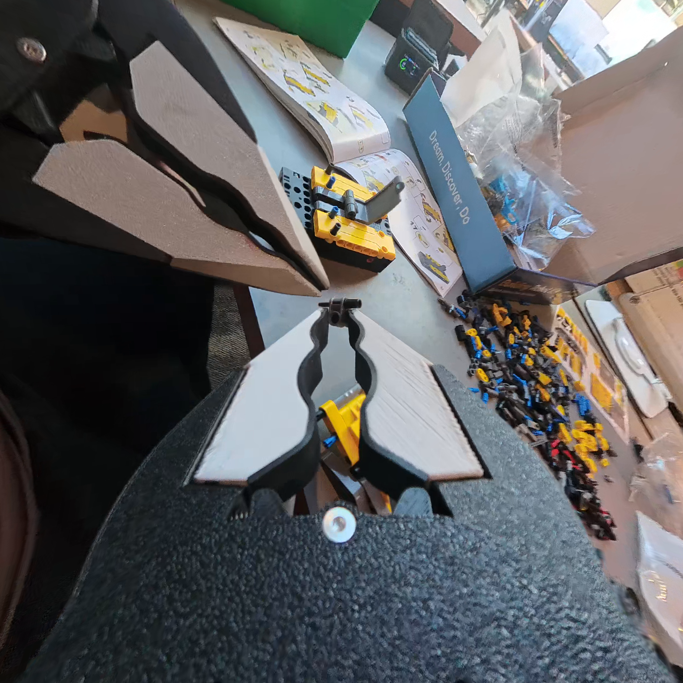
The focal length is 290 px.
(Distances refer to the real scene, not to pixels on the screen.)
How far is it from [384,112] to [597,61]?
4911mm

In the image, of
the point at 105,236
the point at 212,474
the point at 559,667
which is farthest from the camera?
the point at 105,236

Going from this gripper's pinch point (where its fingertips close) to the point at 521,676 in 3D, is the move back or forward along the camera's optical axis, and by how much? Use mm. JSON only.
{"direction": "back", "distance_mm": 116}

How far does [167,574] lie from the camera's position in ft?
0.149

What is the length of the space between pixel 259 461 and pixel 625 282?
2.006 feet

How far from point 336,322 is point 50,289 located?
255 millimetres

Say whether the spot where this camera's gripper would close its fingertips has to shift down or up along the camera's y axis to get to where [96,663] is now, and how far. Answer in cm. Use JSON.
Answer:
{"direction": "down", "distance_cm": 5.6}

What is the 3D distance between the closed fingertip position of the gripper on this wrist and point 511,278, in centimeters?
25.0

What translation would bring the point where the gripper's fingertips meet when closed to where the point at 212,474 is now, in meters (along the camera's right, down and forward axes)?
(-0.028, 0.044, -0.089)

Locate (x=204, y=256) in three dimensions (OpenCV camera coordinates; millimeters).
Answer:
(-52, -32, 108)

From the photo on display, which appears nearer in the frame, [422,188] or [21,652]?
[21,652]

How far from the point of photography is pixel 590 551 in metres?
0.053

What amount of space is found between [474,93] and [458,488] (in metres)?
0.415

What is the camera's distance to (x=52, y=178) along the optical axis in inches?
3.44

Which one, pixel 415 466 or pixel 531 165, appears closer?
pixel 415 466

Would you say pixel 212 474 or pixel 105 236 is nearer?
pixel 212 474

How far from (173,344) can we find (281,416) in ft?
0.997

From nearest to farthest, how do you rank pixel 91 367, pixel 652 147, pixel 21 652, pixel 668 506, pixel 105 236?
1. pixel 105 236
2. pixel 21 652
3. pixel 91 367
4. pixel 668 506
5. pixel 652 147

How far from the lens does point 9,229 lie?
0.114 metres

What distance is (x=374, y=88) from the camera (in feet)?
1.399

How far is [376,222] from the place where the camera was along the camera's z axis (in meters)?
0.260

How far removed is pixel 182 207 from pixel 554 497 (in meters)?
0.137

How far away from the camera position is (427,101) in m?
0.394

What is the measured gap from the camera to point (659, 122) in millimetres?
437

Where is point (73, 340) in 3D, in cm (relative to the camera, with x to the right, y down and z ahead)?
(-22.6, -0.1, 24.1)

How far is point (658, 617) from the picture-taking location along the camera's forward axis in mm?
272

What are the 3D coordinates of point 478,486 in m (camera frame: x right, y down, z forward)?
(0.030, 0.031, 0.062)
